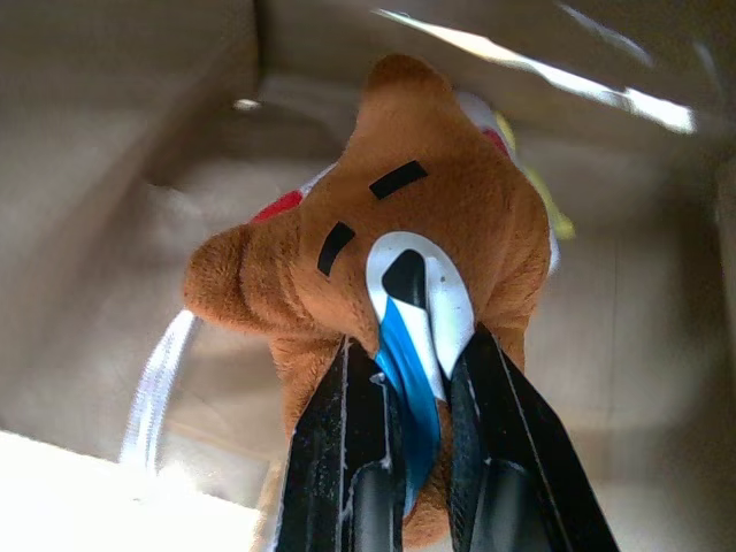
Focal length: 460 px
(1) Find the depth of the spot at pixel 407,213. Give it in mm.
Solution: Maybe 84 millimeters.
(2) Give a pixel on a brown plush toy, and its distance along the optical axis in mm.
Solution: 426,220, 82 millimeters
